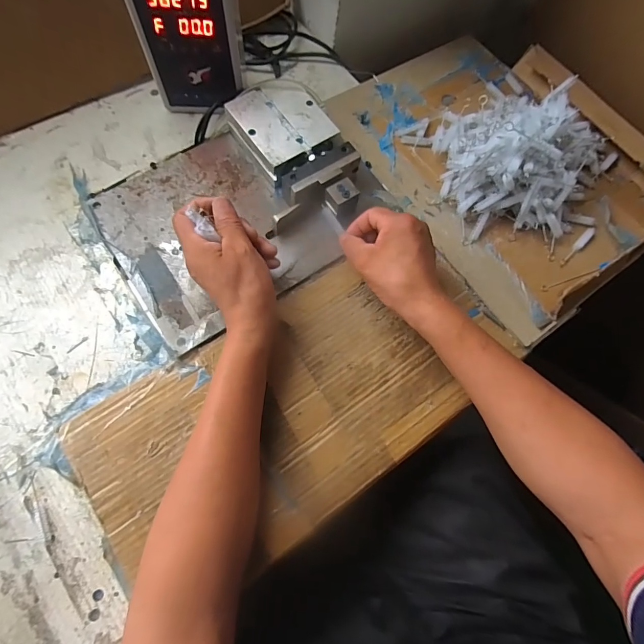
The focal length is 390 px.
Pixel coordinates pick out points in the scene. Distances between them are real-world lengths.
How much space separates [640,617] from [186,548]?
0.30 m

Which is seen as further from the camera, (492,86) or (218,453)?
(492,86)

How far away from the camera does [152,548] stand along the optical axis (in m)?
0.29

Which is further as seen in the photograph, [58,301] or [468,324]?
[58,301]

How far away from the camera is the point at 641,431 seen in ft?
2.79

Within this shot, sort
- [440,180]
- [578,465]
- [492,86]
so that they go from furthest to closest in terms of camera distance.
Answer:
[492,86], [440,180], [578,465]

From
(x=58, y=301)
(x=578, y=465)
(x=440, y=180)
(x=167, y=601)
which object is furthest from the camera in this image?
(x=440, y=180)

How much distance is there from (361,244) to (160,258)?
0.739 feet

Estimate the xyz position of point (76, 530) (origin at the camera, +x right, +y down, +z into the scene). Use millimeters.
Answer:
(-228, 193, 354)

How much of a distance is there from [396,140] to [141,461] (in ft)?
1.60

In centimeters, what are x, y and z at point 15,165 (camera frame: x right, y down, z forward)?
(-38.3, -19.5, 46.5)

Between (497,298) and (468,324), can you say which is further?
(497,298)

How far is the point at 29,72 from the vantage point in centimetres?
46.1

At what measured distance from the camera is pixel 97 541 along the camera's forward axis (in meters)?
0.35

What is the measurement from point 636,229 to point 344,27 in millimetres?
591

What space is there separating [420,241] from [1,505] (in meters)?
0.46

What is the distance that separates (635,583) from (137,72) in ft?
2.42

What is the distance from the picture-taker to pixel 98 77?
1.642ft

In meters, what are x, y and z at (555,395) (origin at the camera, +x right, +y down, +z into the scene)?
(0.195, 0.061, 0.331)

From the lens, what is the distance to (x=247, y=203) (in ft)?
1.52

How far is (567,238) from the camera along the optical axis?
0.49 m

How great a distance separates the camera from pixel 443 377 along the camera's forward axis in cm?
42.5

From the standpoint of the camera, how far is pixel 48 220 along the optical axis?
449 mm
